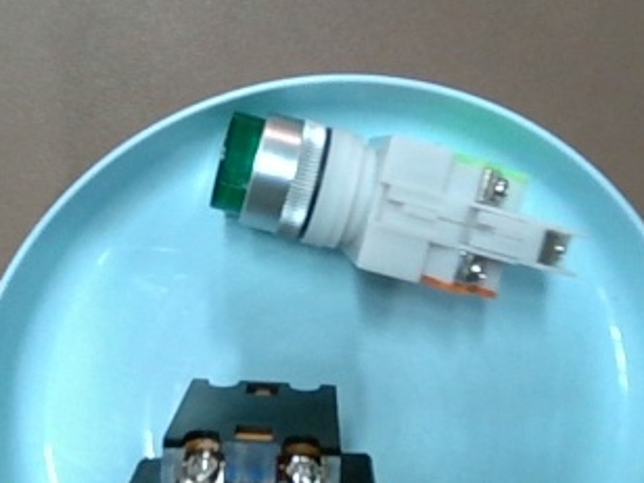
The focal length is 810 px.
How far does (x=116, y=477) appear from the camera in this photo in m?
0.215

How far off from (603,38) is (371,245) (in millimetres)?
89

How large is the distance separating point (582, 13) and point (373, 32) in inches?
2.17

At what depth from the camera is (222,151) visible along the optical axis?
18.4cm

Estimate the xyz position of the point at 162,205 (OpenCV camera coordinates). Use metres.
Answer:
(-0.040, -0.009, 0.203)

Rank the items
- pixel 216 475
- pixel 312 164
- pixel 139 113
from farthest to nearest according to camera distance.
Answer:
pixel 139 113 > pixel 312 164 > pixel 216 475

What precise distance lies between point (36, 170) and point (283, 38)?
2.78 inches

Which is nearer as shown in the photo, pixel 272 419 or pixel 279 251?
pixel 272 419

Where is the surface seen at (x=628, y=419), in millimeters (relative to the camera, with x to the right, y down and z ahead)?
(82, 47, 221)

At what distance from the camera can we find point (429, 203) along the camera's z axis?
17.5 cm

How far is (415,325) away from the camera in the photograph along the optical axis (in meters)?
0.215

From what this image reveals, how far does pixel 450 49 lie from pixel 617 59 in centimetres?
4.5

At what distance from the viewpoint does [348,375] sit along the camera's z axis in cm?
21.6

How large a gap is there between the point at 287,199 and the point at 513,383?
84mm

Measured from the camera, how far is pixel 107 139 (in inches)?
7.99

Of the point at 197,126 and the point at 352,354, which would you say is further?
the point at 352,354

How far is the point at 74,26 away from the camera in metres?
0.198

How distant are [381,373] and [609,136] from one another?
0.285 feet

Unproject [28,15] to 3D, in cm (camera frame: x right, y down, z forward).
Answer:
(-7.3, -5.6, 19.6)

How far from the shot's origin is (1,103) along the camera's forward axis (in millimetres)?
199

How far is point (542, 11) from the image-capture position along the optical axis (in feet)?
0.682

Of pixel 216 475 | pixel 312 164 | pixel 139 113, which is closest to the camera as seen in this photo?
pixel 216 475

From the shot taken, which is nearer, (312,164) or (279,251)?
(312,164)
